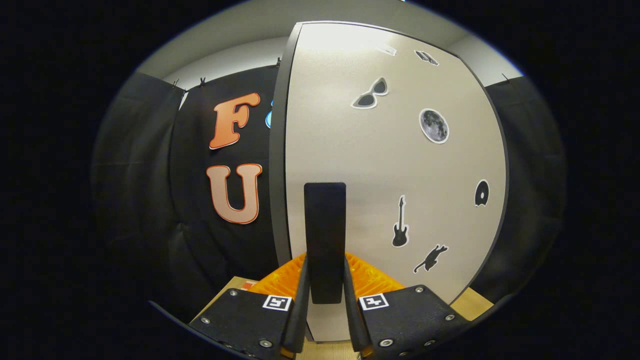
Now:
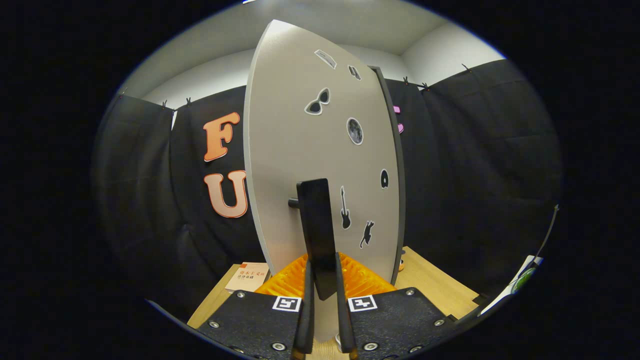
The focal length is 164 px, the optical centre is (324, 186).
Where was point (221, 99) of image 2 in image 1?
[240, 78]
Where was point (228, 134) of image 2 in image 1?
[243, 118]
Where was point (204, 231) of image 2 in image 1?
[202, 233]
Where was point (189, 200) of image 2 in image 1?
[188, 195]
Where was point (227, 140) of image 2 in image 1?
[240, 124]
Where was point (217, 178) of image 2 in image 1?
[223, 172]
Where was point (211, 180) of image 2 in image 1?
[215, 173]
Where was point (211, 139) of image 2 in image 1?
[221, 123]
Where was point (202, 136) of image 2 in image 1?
[211, 119]
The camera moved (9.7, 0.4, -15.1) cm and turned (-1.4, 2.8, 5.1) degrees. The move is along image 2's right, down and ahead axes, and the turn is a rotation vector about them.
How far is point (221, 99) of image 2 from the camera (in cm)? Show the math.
Same point in image 1: (240, 78)
Lens distortion: too large to triangulate
Depth by eye ≈ 72.1 cm
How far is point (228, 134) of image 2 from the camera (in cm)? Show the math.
Same point in image 1: (243, 118)
Lens distortion: too large to triangulate
Depth by eye ≈ 75.2 cm
